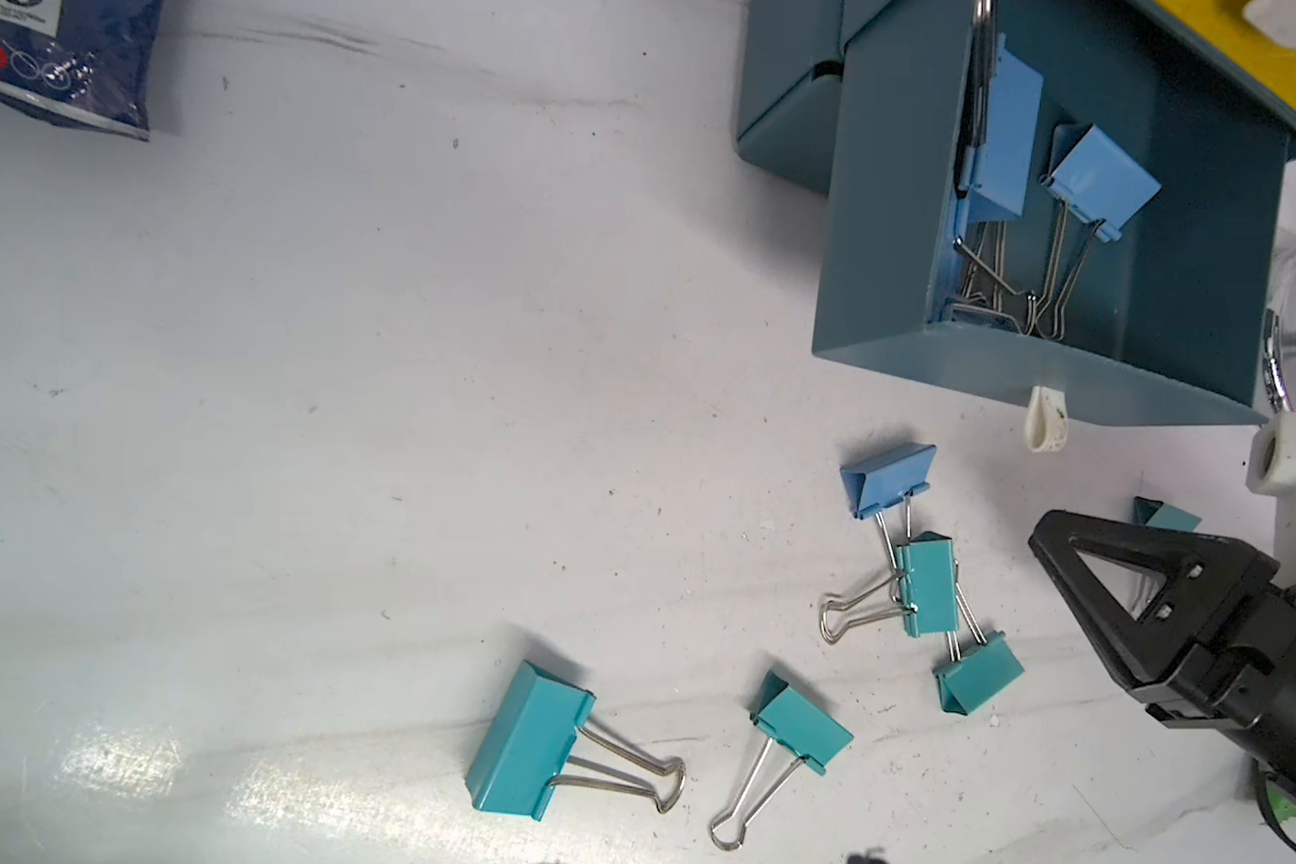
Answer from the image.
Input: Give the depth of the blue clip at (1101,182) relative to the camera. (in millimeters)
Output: The blue clip at (1101,182) appears at a camera distance of 288 mm.
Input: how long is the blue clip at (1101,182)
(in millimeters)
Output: Measured end to end, the blue clip at (1101,182) is approximately 50 mm.
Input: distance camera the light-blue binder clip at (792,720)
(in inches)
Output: From where the picture was taken, the light-blue binder clip at (792,720) is about 12.8 in away.
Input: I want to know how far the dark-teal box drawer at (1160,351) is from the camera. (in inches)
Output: From the lens, the dark-teal box drawer at (1160,351) is about 12.1 in away.
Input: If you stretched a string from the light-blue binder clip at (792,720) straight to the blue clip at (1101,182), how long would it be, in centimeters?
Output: The segment joining the light-blue binder clip at (792,720) and the blue clip at (1101,182) has a length of 26.6 cm.
